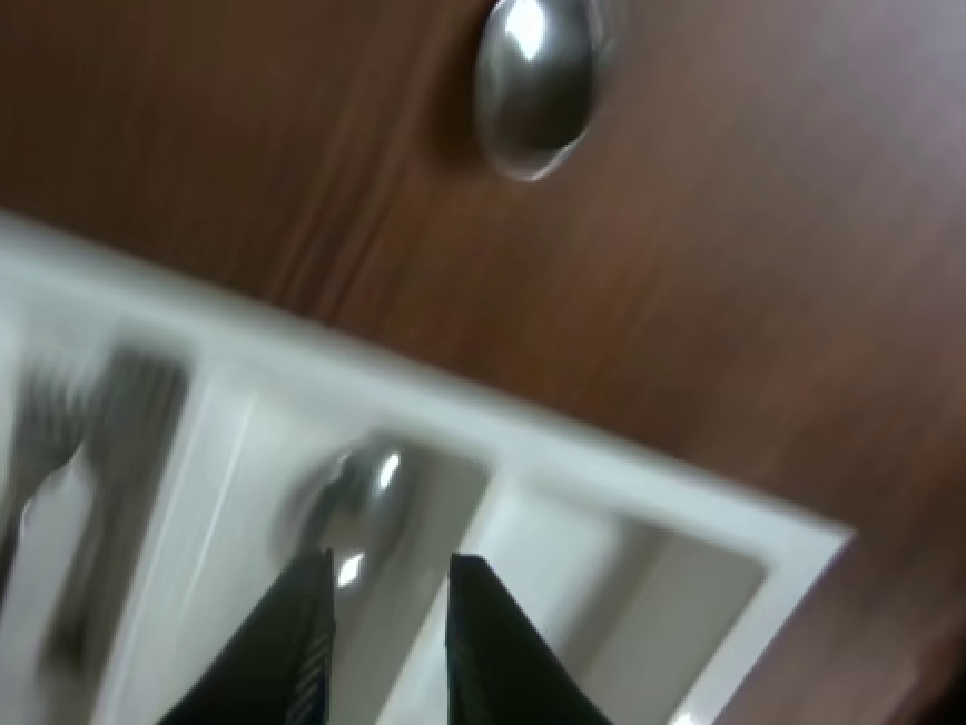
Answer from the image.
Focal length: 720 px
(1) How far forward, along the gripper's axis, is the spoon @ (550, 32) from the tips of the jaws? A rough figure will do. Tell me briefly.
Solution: 18 centimeters or so.
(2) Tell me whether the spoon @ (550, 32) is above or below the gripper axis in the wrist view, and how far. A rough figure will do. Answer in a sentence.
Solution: I'd say 6 centimeters up.
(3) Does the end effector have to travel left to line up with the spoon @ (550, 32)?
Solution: no
